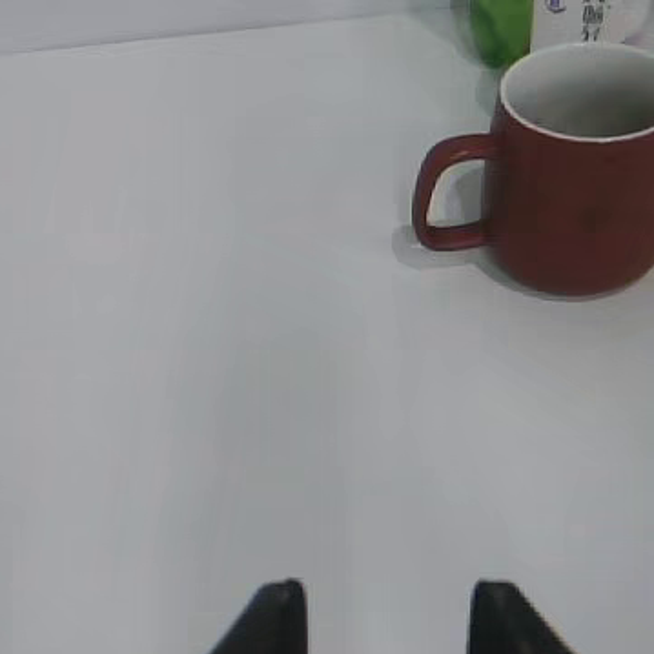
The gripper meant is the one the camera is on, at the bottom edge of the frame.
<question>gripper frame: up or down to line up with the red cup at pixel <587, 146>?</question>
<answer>Up</answer>
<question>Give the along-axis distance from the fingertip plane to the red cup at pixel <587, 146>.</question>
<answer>Around 25 cm</answer>
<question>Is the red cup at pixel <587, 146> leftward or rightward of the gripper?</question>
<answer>Right</answer>
